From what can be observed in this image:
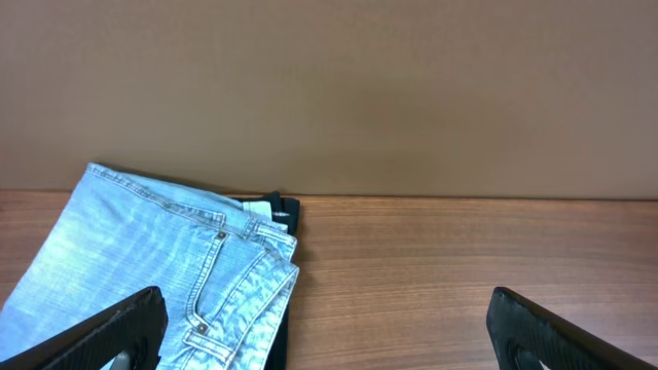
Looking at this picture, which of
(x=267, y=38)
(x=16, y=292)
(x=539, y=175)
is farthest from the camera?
(x=539, y=175)

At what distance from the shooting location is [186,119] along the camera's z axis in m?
0.332

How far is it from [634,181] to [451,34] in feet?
1.519

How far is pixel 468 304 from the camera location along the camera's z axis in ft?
1.448

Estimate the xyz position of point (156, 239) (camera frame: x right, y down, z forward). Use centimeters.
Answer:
(-19.6, 6.1, 37.7)

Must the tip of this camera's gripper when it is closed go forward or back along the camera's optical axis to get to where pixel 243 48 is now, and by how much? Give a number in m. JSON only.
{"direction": "forward", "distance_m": 0.167}

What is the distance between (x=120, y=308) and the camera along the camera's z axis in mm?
77

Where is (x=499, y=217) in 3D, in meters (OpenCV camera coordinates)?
(0.266, 0.049, 0.520)

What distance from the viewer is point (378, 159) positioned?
0.417 m

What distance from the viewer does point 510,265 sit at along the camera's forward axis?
47.8 centimetres

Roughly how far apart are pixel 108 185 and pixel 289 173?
0.213m

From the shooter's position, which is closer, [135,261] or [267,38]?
[267,38]

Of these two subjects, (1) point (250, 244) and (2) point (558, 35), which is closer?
(2) point (558, 35)

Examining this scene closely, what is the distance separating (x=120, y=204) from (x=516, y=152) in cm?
48.4

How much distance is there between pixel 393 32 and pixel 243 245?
0.863ft

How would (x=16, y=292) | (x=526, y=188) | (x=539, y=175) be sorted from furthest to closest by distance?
1. (x=526, y=188)
2. (x=539, y=175)
3. (x=16, y=292)

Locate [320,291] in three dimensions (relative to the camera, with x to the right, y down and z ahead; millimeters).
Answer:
(-12, 135, 430)

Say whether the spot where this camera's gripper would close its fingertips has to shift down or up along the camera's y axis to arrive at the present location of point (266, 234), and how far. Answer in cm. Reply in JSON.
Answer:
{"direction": "down", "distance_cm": 2.5}

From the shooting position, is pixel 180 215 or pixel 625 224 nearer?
pixel 180 215

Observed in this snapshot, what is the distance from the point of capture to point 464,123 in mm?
363

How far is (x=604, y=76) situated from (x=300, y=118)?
291 mm

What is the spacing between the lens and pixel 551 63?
0.292 metres

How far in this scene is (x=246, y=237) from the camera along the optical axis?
15.36 inches

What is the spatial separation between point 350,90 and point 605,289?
47.6cm

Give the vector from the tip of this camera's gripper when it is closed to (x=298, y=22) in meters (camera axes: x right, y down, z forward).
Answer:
(-0.022, -0.154, 0.149)

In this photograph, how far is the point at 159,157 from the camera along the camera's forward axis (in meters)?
0.387

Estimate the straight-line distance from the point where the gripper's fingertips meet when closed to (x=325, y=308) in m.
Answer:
0.345
